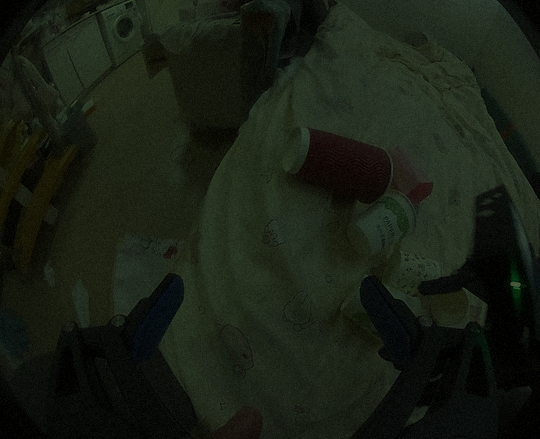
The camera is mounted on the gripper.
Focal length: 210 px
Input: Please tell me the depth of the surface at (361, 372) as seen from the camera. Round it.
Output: The camera sees the surface at (361, 372) at a depth of 18 centimeters.
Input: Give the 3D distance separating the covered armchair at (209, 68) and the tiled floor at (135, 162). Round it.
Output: The segment joining the covered armchair at (209, 68) and the tiled floor at (135, 162) has a length of 62 centimeters.
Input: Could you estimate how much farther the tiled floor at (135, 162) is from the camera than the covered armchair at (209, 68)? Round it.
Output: Relative to the camera, the tiled floor at (135, 162) is deeper than the covered armchair at (209, 68) by 32 centimeters.
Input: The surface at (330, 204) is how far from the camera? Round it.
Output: Seen from the camera, the surface at (330, 204) lies at a depth of 27 centimeters.
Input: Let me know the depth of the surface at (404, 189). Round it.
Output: The distance between the camera and the surface at (404, 189) comes out to 29 centimeters.
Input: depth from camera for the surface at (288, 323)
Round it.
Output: Along the camera's viewing axis, the surface at (288, 323) is 20 centimeters out.
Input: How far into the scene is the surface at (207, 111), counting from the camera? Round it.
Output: Relative to the camera, the surface at (207, 111) sits at a depth of 78 centimeters.
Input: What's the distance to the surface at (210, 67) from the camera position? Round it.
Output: The z-distance from the camera to the surface at (210, 67) is 55 centimeters.
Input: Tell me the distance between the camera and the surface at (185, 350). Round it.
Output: The distance from the camera to the surface at (185, 350) is 17 centimeters.
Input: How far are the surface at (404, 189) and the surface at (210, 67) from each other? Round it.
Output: The distance separating the surface at (404, 189) and the surface at (210, 67) is roughly 68 centimeters.
